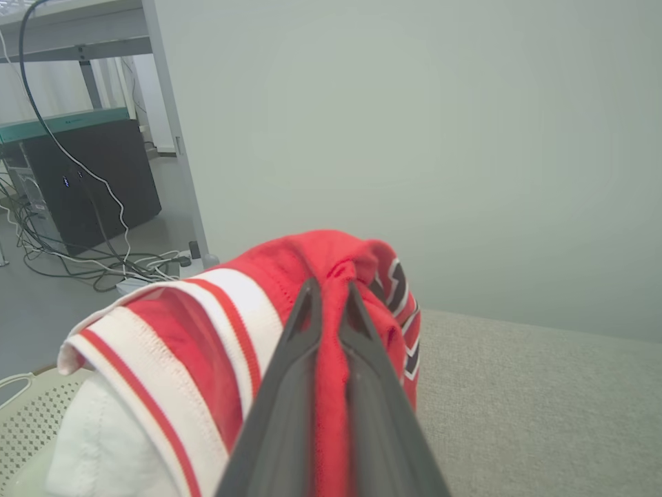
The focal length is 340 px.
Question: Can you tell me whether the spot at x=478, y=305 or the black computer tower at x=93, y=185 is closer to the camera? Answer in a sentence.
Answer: The spot at x=478, y=305 sits closer.

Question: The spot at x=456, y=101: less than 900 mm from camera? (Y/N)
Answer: Y

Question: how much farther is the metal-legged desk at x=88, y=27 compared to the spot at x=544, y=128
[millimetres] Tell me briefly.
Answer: 248 mm behind.

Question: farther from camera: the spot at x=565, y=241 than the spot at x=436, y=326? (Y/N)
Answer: Y

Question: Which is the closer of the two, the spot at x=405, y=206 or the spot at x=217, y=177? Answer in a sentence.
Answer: I'd say the spot at x=405, y=206.

